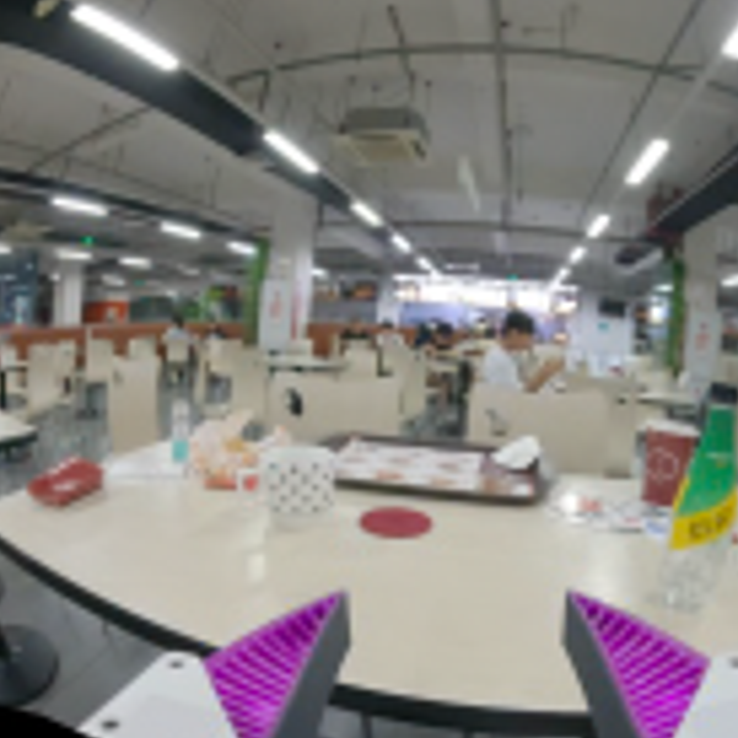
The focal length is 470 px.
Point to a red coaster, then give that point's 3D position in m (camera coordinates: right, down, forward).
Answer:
(395, 519), at (0.029, 0.184, 0.559)

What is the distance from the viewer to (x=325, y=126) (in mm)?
5121

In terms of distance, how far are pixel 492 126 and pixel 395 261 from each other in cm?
350.0

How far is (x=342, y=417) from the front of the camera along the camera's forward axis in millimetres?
1154

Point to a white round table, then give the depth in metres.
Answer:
[449,606], 0.359 metres

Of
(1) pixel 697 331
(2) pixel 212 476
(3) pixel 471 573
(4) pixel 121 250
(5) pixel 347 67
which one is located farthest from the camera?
(4) pixel 121 250

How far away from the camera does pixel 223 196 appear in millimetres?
7204

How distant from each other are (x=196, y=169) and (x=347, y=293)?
11.060 ft

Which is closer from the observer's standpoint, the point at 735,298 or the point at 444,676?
the point at 444,676

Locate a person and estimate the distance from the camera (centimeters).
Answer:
(514, 363), 292.0 centimeters

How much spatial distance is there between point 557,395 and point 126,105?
539.1 centimetres

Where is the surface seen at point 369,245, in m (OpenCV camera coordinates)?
(-0.058, -2.148, 7.994)

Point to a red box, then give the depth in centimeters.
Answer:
(67, 482), 54.4 centimeters

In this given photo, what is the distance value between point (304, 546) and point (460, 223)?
308.97 inches

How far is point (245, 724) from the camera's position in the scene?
0.072 meters

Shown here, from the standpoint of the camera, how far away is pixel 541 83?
12.139 ft

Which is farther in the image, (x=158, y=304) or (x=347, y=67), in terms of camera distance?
(x=158, y=304)

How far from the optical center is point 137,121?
4.461 m

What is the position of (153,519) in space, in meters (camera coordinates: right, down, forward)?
(-0.275, 0.174, 0.518)

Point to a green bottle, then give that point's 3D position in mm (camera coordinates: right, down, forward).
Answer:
(708, 482), at (258, 83, 286)

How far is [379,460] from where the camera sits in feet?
2.699

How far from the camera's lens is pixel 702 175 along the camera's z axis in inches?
180.58
